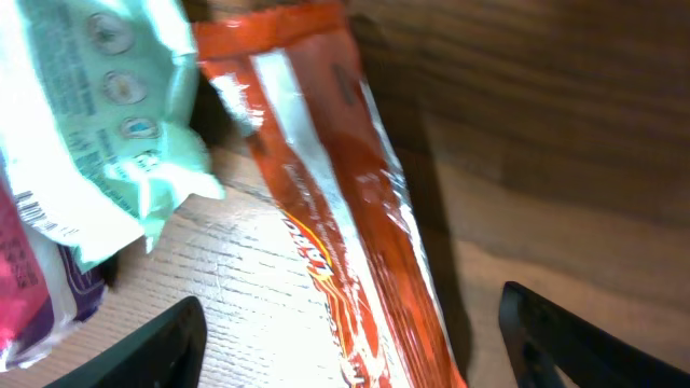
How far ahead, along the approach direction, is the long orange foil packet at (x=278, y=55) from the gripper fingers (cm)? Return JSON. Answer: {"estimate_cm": 4.4}
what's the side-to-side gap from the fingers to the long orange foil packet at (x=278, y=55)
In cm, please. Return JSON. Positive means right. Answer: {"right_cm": -2.0}
